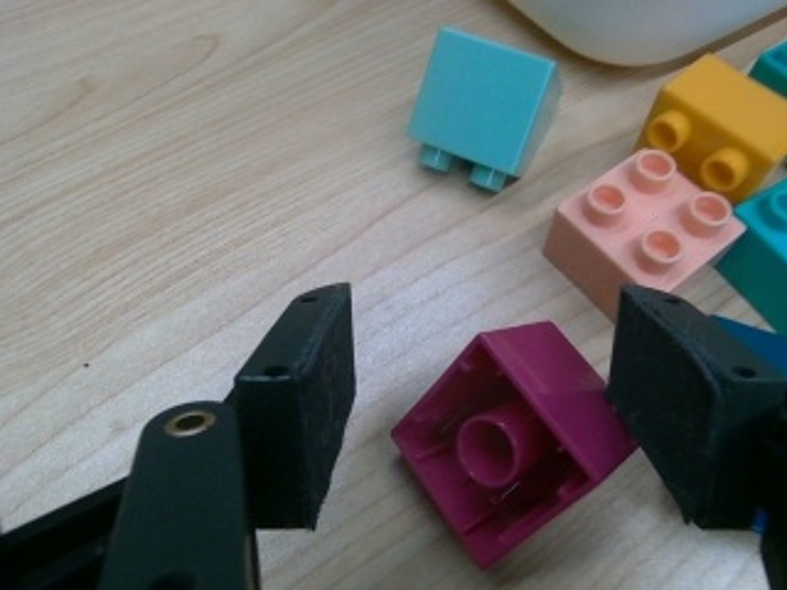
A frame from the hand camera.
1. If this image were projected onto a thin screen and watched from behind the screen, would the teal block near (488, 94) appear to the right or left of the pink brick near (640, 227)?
right
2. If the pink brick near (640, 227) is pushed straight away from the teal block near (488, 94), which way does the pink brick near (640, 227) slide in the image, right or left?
right
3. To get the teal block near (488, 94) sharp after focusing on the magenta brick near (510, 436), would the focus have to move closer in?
no
